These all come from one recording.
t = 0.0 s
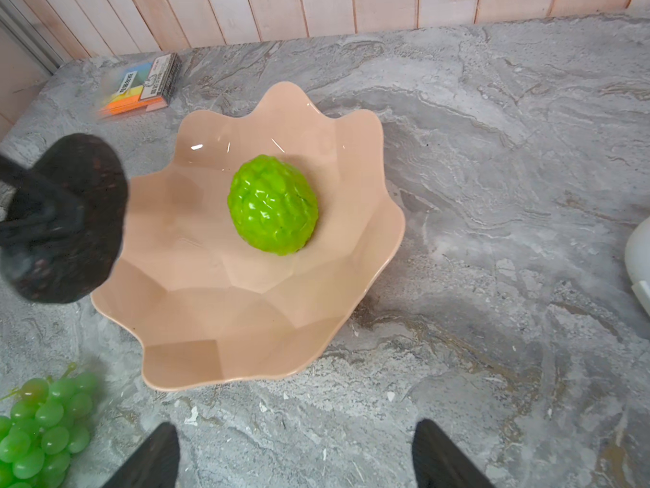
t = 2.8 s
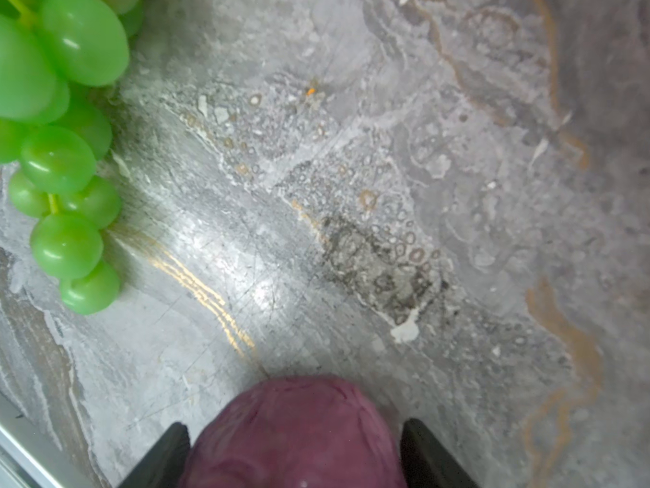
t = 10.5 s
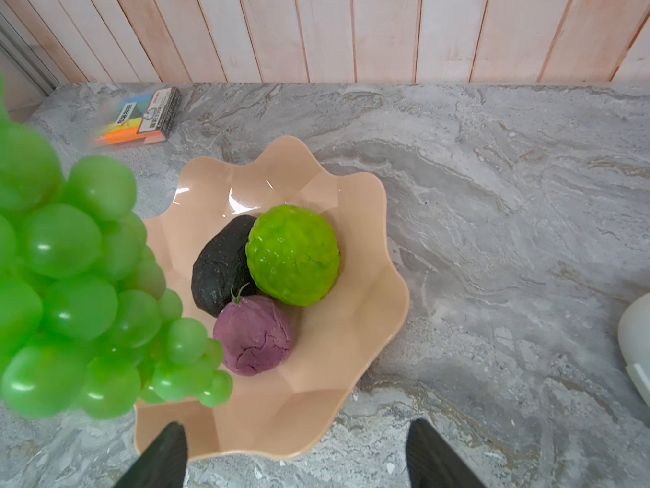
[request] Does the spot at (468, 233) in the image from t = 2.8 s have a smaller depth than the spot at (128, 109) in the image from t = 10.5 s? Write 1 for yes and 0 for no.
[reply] 1
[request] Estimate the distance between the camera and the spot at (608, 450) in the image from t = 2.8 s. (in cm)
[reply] 9.6
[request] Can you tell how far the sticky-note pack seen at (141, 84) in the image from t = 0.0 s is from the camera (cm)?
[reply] 46.8
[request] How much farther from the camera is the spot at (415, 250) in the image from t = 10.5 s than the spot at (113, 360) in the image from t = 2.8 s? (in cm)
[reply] 17.7
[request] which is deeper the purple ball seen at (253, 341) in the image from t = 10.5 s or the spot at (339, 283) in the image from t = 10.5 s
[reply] spot at (339, 283) in the image from t = 10.5 s
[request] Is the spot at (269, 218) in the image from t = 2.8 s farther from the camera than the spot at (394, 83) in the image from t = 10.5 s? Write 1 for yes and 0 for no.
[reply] 0
